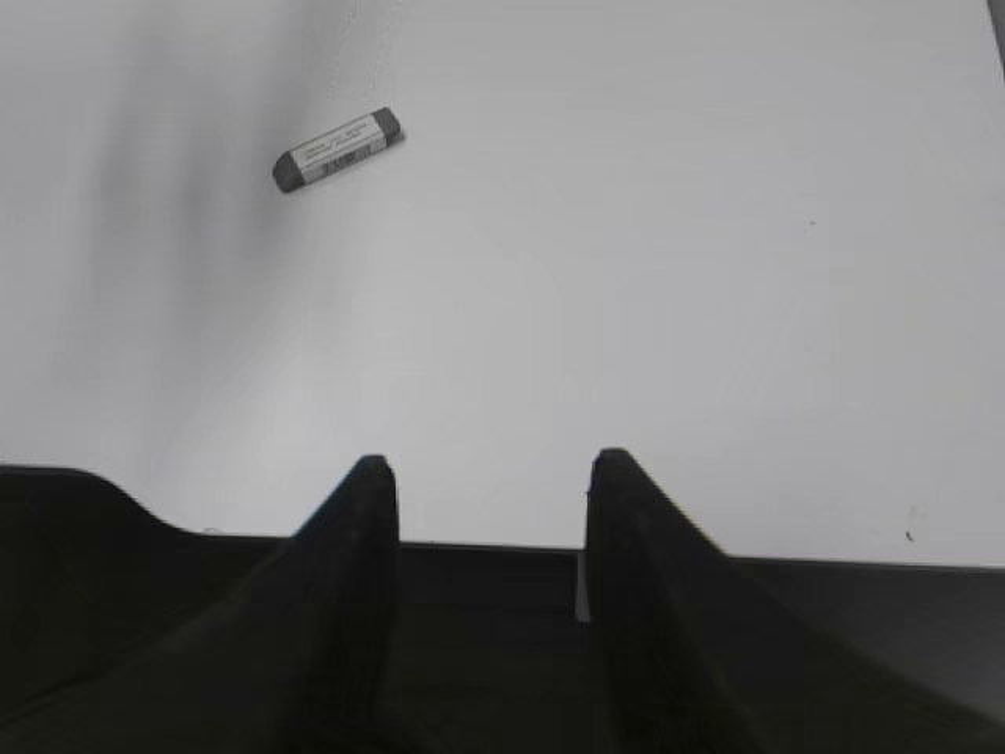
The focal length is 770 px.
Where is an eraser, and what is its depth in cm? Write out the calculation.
Position in the image: (338, 150)
Edges: (274, 180), (397, 121)
Apparent size = sqrt((397 - 274)^2 + (180 - 121)^2) = 136 px
Real size: about 6.6 cm
Distance = focal length * real size / apparent size = 770 * 6.6 / 136 = 37.4 cm
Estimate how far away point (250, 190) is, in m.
0.370
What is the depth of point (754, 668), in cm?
6.6
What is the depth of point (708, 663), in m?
0.067
